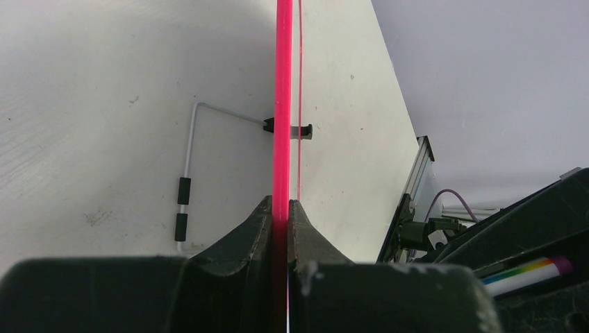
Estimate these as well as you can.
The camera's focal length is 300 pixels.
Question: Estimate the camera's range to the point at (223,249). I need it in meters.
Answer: roughly 0.084 meters

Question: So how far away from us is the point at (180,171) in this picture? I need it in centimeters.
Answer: roughly 29.4 centimeters

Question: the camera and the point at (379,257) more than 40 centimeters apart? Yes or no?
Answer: yes

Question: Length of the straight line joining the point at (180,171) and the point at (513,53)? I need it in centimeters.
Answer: roughly 66.9 centimeters

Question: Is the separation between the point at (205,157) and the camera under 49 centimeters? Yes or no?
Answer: yes

